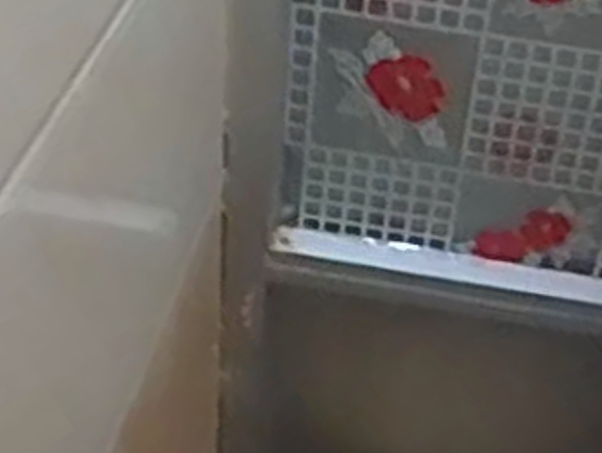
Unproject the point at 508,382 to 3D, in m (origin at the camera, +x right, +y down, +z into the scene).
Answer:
(0.204, 0.154, 1.214)

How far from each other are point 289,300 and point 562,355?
10.49 inches

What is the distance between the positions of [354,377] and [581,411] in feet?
0.761

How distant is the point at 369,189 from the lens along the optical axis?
1122mm

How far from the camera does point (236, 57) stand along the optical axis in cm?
103.9

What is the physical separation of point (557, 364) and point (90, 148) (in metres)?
0.476

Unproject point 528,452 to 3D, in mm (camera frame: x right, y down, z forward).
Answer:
(240, 238, 1302)

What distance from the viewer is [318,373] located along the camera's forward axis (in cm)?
128.3

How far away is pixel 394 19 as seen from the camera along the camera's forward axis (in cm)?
101.6

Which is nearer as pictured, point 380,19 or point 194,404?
point 380,19

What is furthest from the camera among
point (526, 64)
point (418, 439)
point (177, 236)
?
point (418, 439)

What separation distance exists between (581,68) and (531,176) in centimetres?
12.2

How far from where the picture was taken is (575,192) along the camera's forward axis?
1.075 meters

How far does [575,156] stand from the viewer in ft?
3.458

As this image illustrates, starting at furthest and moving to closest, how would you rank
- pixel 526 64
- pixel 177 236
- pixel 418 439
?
pixel 418 439, pixel 177 236, pixel 526 64

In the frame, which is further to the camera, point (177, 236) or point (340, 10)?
point (177, 236)

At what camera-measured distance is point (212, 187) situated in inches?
43.70

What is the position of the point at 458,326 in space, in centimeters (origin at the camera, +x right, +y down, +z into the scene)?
(14.8, 9.3, 115.8)

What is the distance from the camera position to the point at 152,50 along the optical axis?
102.3cm

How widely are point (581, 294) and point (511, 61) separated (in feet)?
0.732

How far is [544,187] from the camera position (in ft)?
3.541

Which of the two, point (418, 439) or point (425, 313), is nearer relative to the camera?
point (425, 313)

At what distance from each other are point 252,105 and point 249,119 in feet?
0.045
